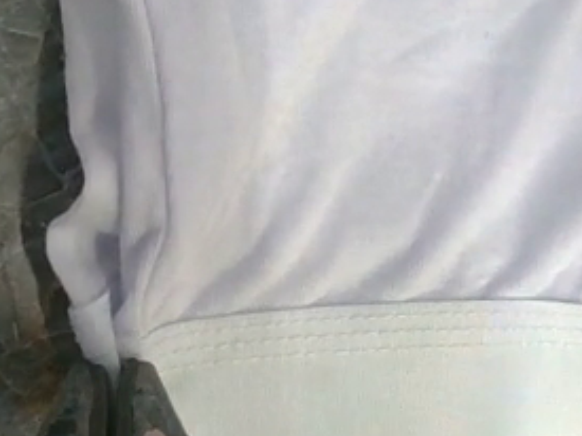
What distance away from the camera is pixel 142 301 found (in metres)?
0.15

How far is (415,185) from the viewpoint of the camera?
0.557ft

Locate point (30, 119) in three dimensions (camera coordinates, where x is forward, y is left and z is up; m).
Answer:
(0.140, 0.041, 0.016)

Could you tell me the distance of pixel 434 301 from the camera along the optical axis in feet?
0.57

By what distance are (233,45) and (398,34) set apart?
31 mm

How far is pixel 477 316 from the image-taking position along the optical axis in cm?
17.8

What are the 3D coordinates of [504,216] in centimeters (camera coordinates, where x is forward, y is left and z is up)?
(17.8, -3.8, 0.0)

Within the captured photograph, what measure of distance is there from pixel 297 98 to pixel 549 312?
67 millimetres

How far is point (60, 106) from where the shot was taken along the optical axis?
0.14 meters

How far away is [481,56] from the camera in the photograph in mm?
174

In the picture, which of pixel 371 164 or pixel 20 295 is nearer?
pixel 20 295

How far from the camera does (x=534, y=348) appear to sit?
0.18 m

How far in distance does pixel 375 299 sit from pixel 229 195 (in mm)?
35

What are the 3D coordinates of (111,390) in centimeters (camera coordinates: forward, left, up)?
(12.9, 2.6, -2.5)

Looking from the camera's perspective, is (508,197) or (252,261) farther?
(508,197)

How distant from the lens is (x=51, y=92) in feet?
0.46

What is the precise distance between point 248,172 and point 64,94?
33 mm

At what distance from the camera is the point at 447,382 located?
0.583ft

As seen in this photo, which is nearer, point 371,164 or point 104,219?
point 104,219

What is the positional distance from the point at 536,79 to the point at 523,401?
0.202 ft
